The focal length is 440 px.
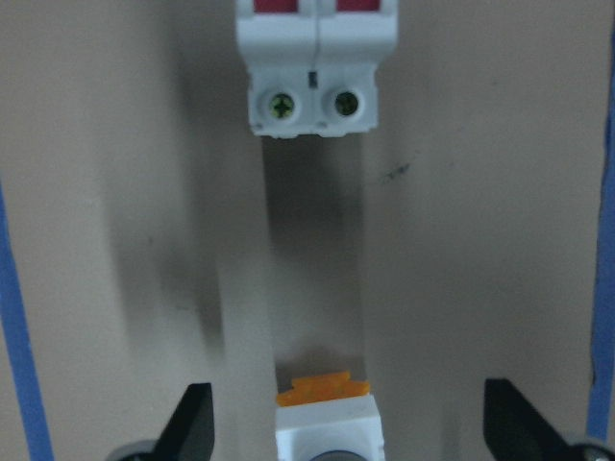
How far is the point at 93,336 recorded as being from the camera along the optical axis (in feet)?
0.588

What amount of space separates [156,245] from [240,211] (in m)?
0.036

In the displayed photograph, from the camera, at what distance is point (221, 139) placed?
0.549ft

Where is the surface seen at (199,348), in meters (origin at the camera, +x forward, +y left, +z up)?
(0.182, 0.047, -0.049)

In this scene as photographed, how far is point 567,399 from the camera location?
194mm

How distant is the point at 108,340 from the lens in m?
0.180

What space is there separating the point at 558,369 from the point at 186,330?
0.159 m

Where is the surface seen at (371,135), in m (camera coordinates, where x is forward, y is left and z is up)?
(0.169, -0.022, 0.035)

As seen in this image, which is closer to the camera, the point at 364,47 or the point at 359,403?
the point at 364,47

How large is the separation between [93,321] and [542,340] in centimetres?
18.6

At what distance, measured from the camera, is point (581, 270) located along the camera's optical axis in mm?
183

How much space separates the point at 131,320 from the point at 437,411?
0.135 m

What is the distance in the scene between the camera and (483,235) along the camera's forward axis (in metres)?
0.179

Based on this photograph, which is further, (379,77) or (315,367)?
(315,367)

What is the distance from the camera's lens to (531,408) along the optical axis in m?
0.124

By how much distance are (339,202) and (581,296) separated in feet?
0.360

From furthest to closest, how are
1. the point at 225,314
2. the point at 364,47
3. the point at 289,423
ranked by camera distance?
the point at 225,314, the point at 289,423, the point at 364,47

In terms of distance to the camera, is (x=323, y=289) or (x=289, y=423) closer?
(x=289, y=423)

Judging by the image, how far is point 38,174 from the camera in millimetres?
166

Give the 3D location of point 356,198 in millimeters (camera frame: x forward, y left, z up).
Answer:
(174, -17, 12)

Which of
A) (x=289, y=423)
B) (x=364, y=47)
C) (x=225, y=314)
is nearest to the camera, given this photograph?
(x=364, y=47)

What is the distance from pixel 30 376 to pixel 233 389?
83 millimetres

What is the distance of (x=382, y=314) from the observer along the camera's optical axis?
183mm
